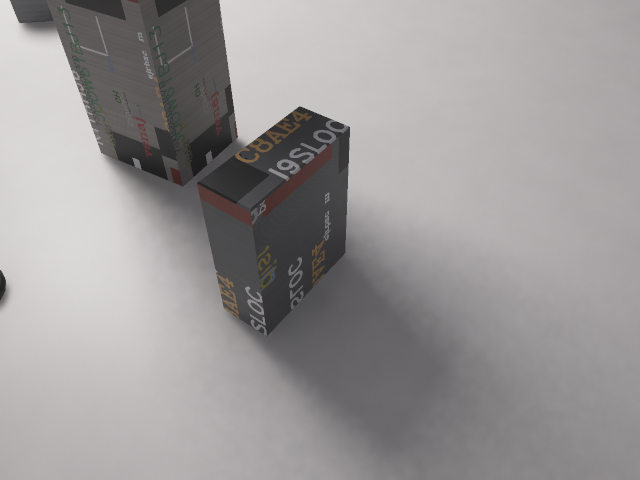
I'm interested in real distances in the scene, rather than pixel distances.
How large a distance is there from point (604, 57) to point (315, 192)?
35.2cm

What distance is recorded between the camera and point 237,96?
17.40 inches

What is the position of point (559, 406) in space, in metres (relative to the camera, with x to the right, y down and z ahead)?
(0.111, 0.077, 0.261)

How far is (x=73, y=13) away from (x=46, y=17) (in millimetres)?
263

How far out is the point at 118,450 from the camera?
0.248 metres

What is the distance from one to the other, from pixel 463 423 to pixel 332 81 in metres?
0.296

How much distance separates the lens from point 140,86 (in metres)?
0.322

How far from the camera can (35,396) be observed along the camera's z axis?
0.267m

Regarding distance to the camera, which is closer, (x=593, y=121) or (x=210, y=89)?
(x=210, y=89)

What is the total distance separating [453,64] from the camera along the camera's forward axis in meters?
0.473

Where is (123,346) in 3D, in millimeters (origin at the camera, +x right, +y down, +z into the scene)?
(-99, 54, 285)

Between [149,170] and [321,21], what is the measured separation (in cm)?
24.8

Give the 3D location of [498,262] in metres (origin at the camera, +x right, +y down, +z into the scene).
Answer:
(0.102, 0.013, 0.322)

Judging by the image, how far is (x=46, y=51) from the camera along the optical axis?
1.617 ft

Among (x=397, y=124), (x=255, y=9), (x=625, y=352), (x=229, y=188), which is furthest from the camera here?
(x=255, y=9)

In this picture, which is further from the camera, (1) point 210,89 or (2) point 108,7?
(1) point 210,89

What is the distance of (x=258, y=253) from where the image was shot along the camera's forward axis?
0.244 meters

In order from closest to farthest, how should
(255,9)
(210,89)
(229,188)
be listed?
(229,188)
(210,89)
(255,9)

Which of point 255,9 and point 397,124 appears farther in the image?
point 255,9

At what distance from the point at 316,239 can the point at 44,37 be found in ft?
1.248

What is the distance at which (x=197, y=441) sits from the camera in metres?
0.251

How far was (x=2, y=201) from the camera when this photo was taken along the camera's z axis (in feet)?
1.182

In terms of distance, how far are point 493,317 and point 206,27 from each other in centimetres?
23.1
